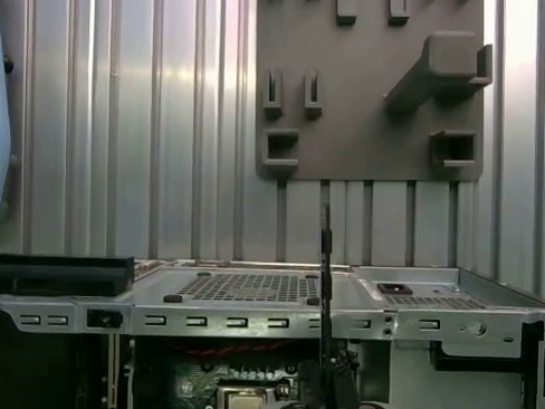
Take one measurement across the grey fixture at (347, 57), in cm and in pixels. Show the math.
Real span ≈ 20.2 cm
Edges: (256, 57), (491, 57)
Span in pixels = 491 - 256 = 235 px
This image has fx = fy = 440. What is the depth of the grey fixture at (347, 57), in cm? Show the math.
Distance from the camera = focal length × real span / span in pixels = 440 × 20.2 / 235 = 37.8 cm
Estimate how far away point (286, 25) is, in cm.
40.0
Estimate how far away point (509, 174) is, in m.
0.405
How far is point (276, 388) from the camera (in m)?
0.385
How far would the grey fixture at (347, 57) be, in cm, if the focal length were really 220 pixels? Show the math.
Distance from the camera = focal length × real span / span in pixels = 220 × 20.2 / 235 = 18.9 cm
